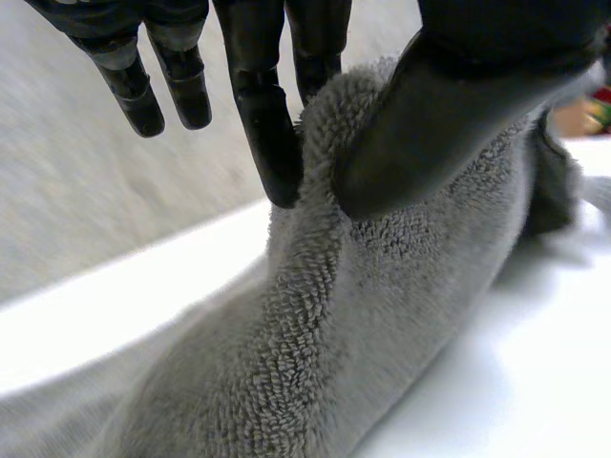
Could you tell me how far apart the point at <89, 245> and the point at <3, 272> really are? distance from the point at <89, 245> to the point at <3, 272> is roughly 11.9 cm
Camera distance of the point at <3, 272>? In this image, the depth of the point at <3, 272> is roughly 55.9 cm.
How far off is the point at <89, 245> from whoever took this picture? The point at <89, 245> lies at roughly 62.5 cm from the camera.
